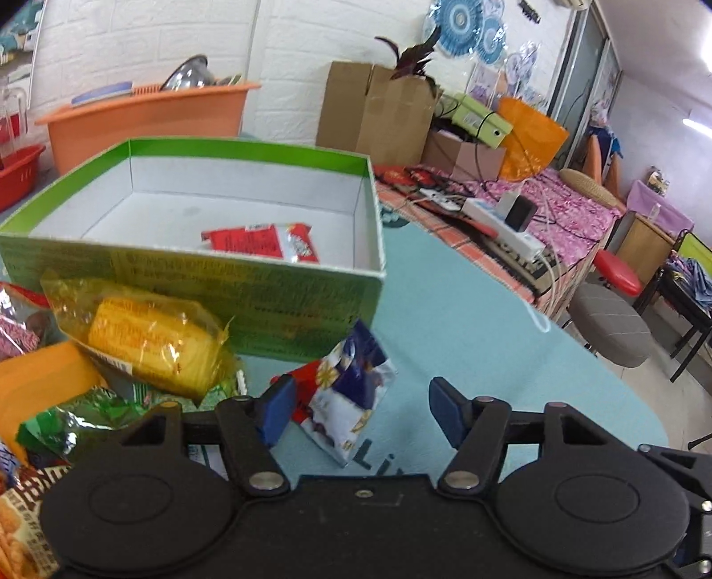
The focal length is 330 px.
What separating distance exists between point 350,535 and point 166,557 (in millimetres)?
32

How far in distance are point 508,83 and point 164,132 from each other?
1391 mm

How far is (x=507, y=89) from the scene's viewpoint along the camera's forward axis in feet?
3.695

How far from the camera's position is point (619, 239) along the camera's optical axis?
1894mm

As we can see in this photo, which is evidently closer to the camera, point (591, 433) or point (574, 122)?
point (591, 433)

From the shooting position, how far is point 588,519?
1.58 inches

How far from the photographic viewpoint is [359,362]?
0.135m

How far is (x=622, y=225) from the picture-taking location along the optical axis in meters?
1.884

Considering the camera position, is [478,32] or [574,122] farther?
[574,122]

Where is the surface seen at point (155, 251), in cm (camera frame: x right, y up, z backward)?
(-9.8, 2.5, -13.1)

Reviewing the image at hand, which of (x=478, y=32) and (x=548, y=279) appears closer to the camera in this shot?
(x=548, y=279)

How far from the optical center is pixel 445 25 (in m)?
0.731

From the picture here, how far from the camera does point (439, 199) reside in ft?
2.235

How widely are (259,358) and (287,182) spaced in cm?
20.4

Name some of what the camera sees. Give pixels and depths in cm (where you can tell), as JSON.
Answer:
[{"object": "orange packet", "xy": [40, 383]}, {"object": "yellow packet", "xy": [151, 339], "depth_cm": 12.3}, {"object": "blue-and-white snack bag", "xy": [352, 401], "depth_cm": 13.6}, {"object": "green box", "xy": [223, 285], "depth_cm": 14.7}, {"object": "red packet", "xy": [260, 241], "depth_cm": 21.9}, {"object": "orange tub", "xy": [143, 116], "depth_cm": 27.2}]

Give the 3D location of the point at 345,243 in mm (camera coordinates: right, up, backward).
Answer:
(-18, 55, -296)

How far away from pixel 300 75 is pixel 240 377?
734 millimetres

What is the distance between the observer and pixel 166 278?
14.2cm
